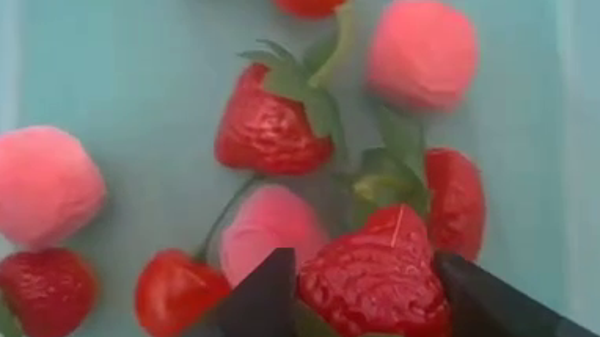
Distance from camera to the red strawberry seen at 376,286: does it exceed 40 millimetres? Yes
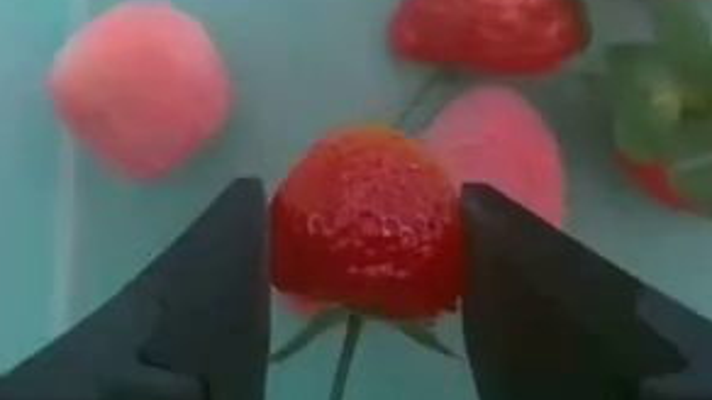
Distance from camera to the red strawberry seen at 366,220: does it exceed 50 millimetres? Yes
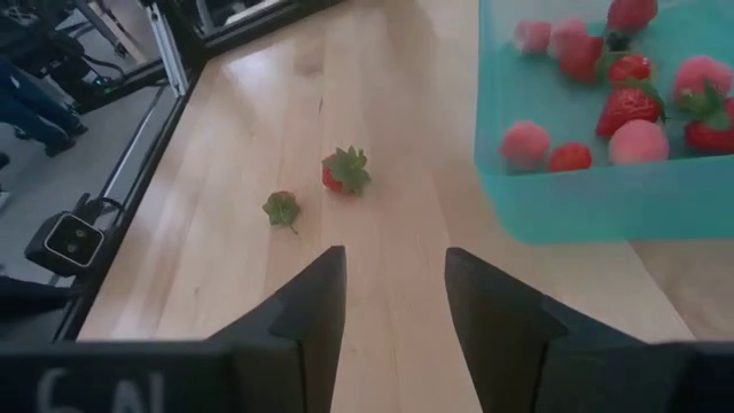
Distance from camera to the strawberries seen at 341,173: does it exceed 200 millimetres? Yes
